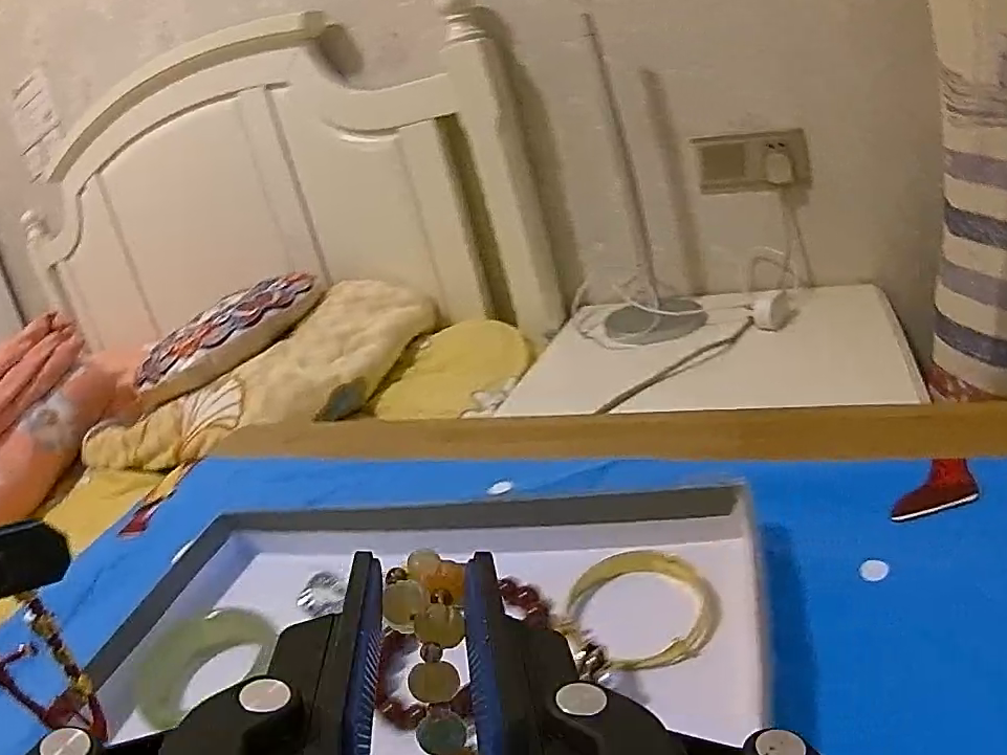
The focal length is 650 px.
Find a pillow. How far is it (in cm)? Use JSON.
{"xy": [252, 317], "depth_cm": 101.4}
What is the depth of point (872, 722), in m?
0.162
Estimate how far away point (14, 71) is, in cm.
147.0
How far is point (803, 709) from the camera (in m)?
0.181
